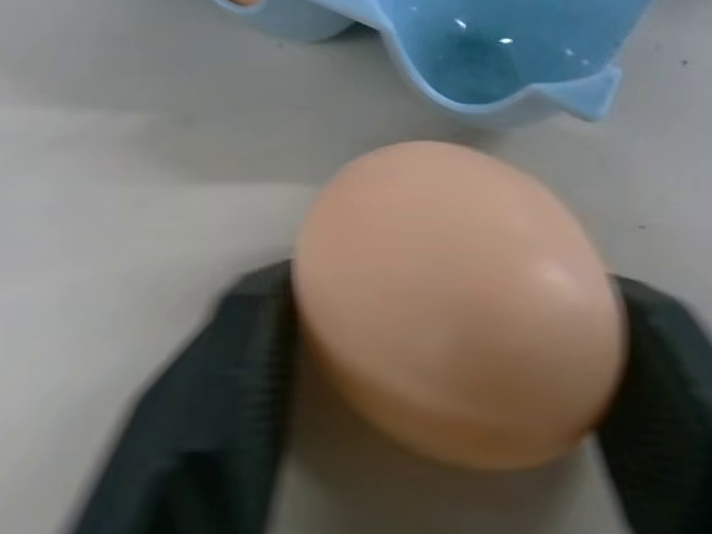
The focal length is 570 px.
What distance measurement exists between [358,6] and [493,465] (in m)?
0.080

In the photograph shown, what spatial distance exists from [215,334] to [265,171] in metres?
0.051

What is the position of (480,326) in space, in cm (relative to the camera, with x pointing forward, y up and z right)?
(6.8, -0.7, 1.5)

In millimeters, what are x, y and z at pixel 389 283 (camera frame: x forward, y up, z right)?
(72, -2, 4)

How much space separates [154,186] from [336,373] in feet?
0.208

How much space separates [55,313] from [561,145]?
10.4cm

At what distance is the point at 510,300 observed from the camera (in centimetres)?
6.9

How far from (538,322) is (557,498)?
0.031 metres

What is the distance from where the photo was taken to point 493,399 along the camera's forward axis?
69mm

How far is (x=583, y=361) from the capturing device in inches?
2.75

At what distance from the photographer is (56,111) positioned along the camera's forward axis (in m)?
0.129

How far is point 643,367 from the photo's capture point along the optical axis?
0.072m

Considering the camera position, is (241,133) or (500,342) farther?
(241,133)

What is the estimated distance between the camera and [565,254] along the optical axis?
2.91 inches

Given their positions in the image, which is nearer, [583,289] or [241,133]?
[583,289]

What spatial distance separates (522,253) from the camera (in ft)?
0.234

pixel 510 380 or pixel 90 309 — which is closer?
pixel 510 380

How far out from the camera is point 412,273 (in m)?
0.072

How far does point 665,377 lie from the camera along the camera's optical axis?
0.067 m

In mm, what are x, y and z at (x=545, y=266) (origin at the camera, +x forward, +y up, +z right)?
(71, 0, 24)

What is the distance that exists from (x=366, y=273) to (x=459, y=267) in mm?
12
